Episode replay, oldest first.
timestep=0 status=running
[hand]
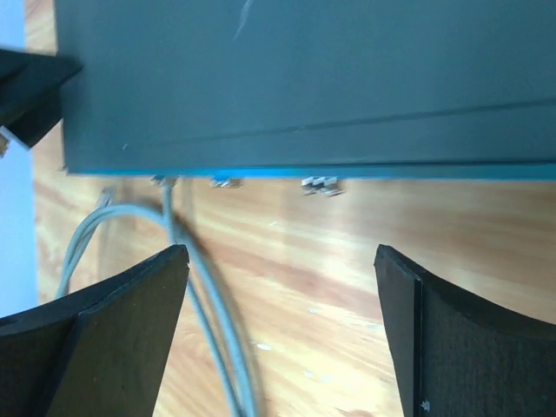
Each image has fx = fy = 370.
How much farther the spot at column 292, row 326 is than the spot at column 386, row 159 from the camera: 9.8 centimetres.
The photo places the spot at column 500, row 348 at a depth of 5.8 centimetres.
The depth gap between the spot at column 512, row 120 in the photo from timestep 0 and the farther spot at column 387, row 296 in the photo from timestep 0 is 3.1 centimetres.
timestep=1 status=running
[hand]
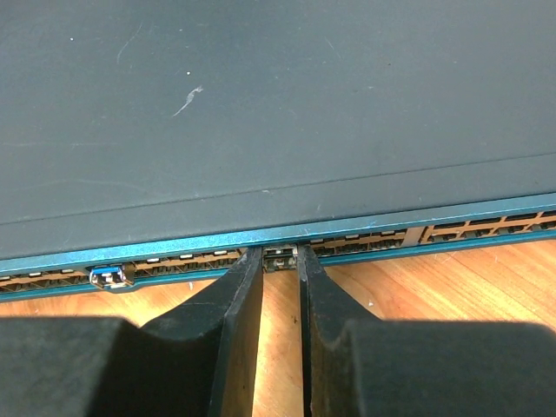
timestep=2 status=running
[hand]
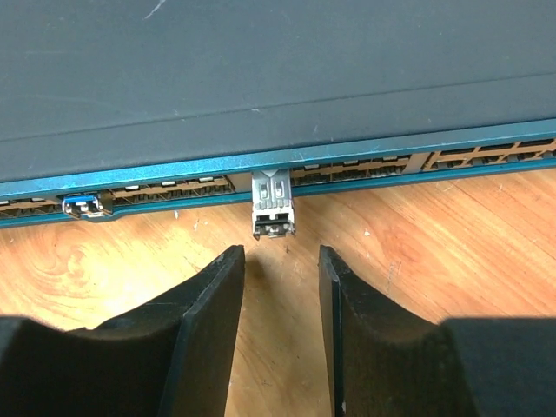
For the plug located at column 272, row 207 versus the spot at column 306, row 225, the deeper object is the spot at column 306, row 225.
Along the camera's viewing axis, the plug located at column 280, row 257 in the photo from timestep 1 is 15.5 centimetres out.
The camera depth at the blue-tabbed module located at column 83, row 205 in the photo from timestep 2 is 13.5 centimetres.
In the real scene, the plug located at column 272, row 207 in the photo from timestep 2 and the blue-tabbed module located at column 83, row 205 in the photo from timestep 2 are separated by 6.8 centimetres, point to point.
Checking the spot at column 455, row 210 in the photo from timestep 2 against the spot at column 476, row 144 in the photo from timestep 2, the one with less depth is the spot at column 476, row 144 in the photo from timestep 2.
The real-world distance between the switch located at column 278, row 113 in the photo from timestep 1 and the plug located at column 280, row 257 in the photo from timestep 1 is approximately 6.2 centimetres.
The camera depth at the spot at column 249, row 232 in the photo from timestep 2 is 16.0 centimetres.
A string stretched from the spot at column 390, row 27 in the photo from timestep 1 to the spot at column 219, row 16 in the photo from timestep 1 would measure 9.0 centimetres.
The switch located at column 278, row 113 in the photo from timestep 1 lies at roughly 16.3 centimetres from the camera.
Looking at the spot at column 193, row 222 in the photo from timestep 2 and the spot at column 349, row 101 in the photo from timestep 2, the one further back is the spot at column 193, row 222 in the photo from timestep 2.
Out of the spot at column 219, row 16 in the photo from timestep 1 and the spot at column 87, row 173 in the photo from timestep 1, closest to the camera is the spot at column 87, row 173 in the photo from timestep 1.
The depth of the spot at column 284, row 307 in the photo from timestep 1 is 16.5 centimetres.
